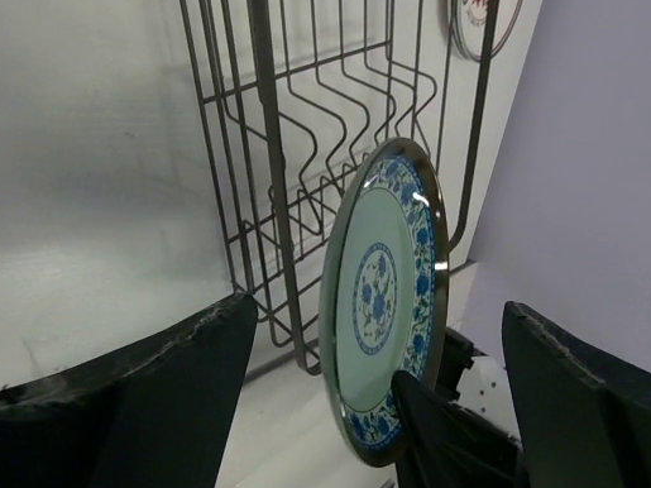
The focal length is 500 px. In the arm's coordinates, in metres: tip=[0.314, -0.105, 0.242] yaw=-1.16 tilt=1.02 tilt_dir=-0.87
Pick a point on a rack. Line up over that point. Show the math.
Rack: pixel (324, 57)
Spot straight below the gripper: (11, 139)
Error right in the picture ≈ 0.234 m
Error up in the picture ≈ -0.010 m, ignoring height (the point only appears above the landing spot because of the viewpoint)
Picture right, in the arm's axes = (cos(yaw), sin(yaw)) = (cos(-1.16), sin(-1.16)) = (0.399, -0.917)
Picture up, in the arm's axes = (-sin(yaw), cos(yaw)) = (0.917, 0.399)
Move = error right × picture right + error up × picture up = 0.234 × (0.399, -0.917) + (-0.010) × (0.917, 0.399) = (0.084, -0.219) m
Target = tip + move = (0.314, -0.105) + (0.084, -0.219) = (0.398, -0.324) m
Length of the move = √(0.084² + (-0.219)²) = 0.235 m
Already lined up (within 0.02 m)? 0.235 ≥ 0.02, so no
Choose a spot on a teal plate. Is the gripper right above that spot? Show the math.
Teal plate: pixel (386, 269)
Spot straight below the gripper: (11, 139)
Error right in the picture ≈ 0.077 m
Error up in the picture ≈ -0.058 m
Picture right, in the arm's axes = (cos(yaw), sin(yaw)) = (cos(-1.16), sin(-1.16)) = (0.399, -0.917)
Picture up, in the arm's axes = (-sin(yaw), cos(yaw)) = (0.917, 0.399)
Move = error right × picture right + error up × picture up = 0.077 × (0.399, -0.917) + (-0.058) × (0.917, 0.399) = (-0.022, -0.094) m
Target = tip + move = (0.314, -0.105) + (-0.022, -0.094) = (0.292, -0.199) m
Length of the move = √((-0.022)² + (-0.094)²) = 0.097 m
Lined up (within 0.02 m)? 0.097 ≥ 0.02, so no
